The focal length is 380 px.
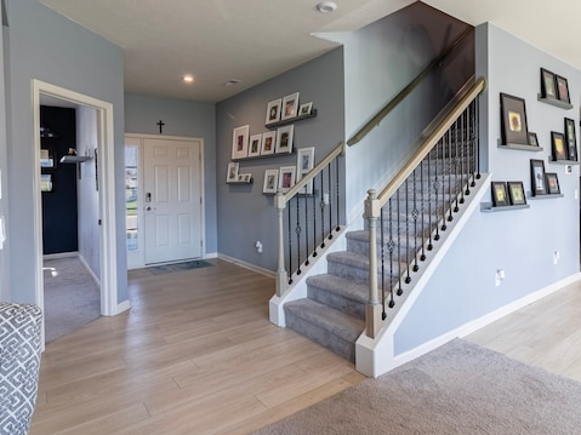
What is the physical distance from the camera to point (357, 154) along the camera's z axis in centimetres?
385

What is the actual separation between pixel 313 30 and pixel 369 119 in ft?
3.46

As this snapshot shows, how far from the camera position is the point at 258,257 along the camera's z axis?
5.37 m

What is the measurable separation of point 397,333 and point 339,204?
1.68m

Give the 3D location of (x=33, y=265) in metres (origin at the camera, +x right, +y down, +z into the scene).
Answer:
(-1.92, 0.36, 3.04)

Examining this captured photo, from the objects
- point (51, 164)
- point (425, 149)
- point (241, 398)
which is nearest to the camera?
point (241, 398)

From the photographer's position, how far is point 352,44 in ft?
12.3

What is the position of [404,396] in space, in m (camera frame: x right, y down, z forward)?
(0.66, 1.02, 2.15)

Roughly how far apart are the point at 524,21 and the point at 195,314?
3.94 m

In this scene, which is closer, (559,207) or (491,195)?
(491,195)

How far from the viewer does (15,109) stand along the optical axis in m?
2.88

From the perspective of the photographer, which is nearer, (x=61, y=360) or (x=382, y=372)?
(x=382, y=372)

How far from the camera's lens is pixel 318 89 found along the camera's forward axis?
406cm

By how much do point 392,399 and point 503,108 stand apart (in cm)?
259

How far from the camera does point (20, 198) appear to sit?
2943 millimetres

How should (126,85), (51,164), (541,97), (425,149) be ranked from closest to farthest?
(425,149) → (541,97) → (126,85) → (51,164)

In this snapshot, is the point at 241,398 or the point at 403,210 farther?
the point at 403,210

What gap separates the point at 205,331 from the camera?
3314 mm

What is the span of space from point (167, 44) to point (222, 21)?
0.81 metres

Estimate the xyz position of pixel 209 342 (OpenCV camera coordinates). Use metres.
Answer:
(-0.63, 0.98, 3.09)

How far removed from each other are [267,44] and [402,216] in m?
2.17

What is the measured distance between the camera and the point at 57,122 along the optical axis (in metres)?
7.17

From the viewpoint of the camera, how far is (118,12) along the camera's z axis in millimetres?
3061
